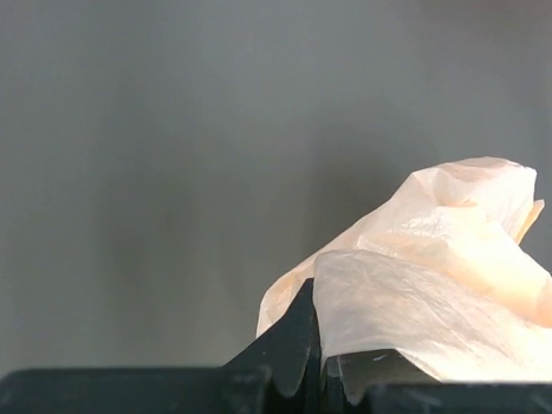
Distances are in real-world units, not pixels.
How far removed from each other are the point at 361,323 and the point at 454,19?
1.160ft

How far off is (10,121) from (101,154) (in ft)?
0.183

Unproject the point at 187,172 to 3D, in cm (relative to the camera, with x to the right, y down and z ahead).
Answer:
(-6.1, -2.4, 33.0)

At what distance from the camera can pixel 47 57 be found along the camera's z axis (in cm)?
31.5

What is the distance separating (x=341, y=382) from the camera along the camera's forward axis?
0.242 ft

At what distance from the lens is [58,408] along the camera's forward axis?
0.114 feet

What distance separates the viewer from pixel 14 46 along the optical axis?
12.25 inches

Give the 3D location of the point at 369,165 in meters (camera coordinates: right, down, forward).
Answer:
(0.073, -0.033, 0.359)

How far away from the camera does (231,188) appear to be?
336 mm

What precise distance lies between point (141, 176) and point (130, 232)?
0.125 ft

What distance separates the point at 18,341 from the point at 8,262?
0.168ft

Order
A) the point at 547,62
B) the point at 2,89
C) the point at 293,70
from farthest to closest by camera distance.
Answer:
the point at 547,62, the point at 293,70, the point at 2,89

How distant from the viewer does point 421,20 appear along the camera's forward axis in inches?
14.70

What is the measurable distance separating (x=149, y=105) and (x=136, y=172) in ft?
0.151

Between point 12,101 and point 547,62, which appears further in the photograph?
point 547,62

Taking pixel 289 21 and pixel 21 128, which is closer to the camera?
pixel 21 128

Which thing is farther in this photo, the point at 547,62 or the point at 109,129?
the point at 547,62

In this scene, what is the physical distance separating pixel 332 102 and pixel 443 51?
110mm

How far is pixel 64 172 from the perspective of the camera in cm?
31.4

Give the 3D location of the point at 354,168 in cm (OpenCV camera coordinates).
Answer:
(6.1, -3.0, 35.6)

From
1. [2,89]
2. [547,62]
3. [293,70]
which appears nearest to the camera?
[2,89]

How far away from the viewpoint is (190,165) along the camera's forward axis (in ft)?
1.085

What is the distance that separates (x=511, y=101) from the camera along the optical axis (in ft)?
1.281
